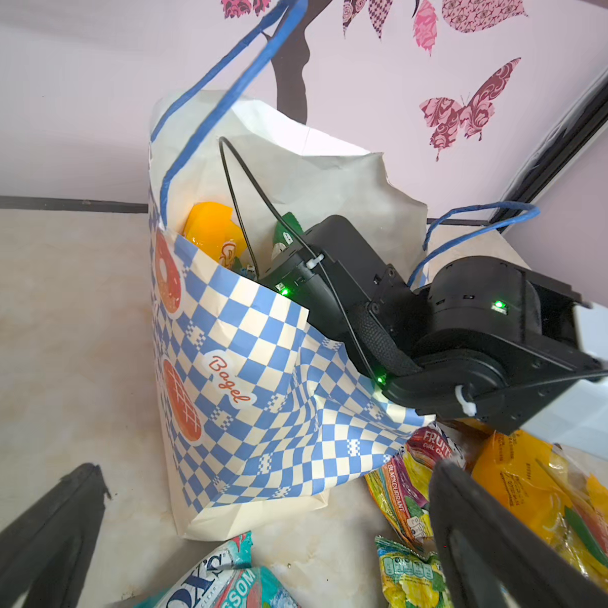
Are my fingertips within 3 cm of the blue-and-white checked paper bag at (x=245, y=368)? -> no
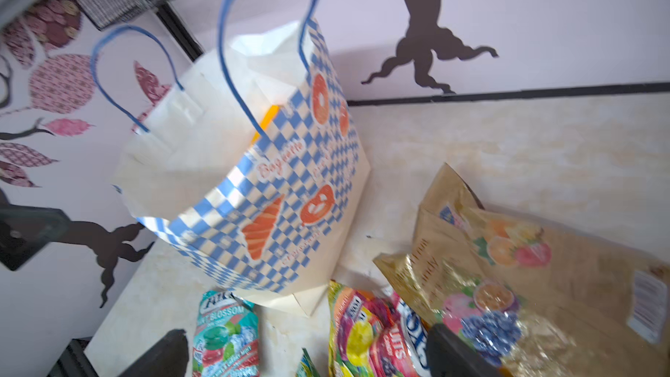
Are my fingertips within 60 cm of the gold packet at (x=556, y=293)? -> yes
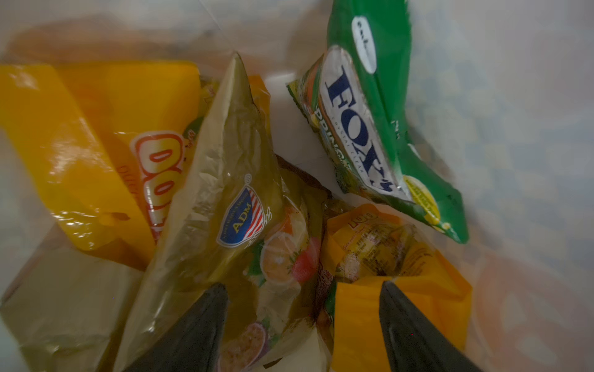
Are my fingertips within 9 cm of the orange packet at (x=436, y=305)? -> yes
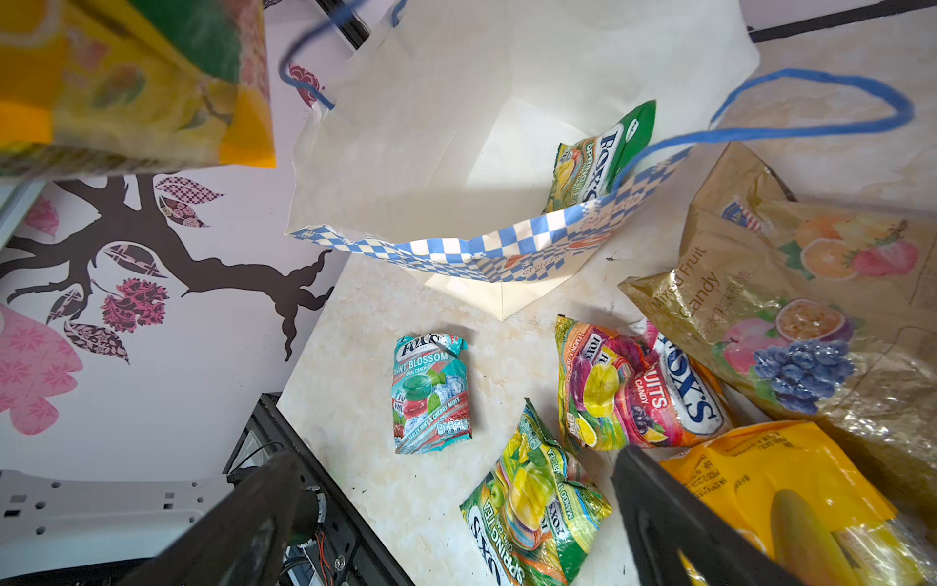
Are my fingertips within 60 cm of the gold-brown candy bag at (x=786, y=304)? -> yes
